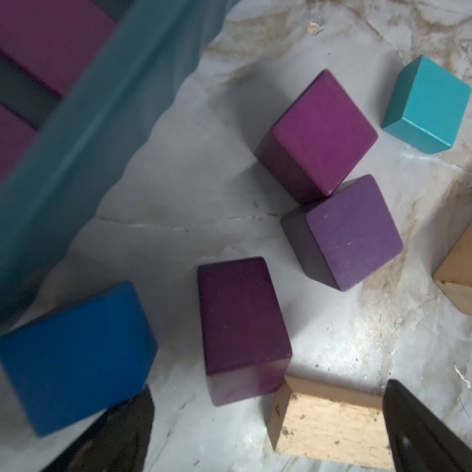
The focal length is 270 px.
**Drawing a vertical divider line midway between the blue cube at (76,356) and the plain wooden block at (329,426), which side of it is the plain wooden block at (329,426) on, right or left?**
right

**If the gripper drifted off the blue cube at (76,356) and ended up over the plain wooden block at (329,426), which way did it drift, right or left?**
right

